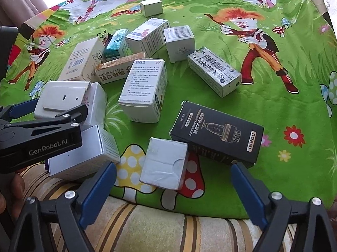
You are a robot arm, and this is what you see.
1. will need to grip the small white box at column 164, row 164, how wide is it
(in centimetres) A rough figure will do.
4 centimeters
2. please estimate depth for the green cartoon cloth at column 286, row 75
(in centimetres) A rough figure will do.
20 centimeters
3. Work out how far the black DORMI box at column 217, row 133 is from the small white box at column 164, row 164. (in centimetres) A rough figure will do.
5 centimeters
